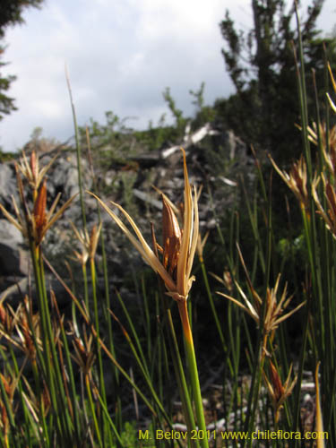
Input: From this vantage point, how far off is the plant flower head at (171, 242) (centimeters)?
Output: 10.2 cm.
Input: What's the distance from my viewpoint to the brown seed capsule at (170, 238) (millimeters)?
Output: 102 mm.
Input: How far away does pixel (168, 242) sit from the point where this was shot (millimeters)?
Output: 102 mm.
